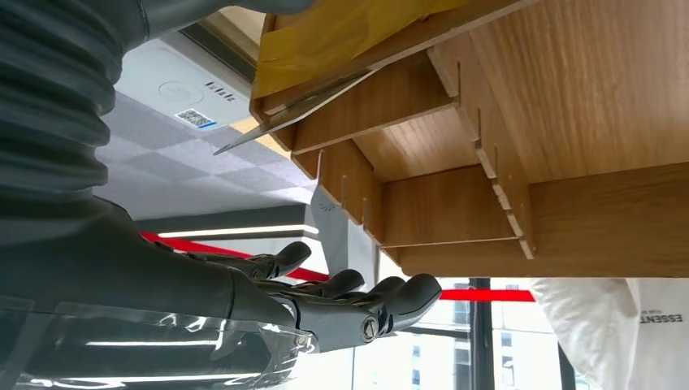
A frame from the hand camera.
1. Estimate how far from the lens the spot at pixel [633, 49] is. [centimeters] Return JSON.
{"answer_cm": 14.7}
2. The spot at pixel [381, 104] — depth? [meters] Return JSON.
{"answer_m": 0.166}
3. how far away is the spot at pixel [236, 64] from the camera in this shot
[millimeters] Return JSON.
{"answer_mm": 226}
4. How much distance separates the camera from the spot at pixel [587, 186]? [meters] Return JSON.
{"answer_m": 0.206}
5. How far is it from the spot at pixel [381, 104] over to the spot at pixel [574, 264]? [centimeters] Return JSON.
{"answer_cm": 14.6}
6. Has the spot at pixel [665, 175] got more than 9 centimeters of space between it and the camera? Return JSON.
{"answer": true}
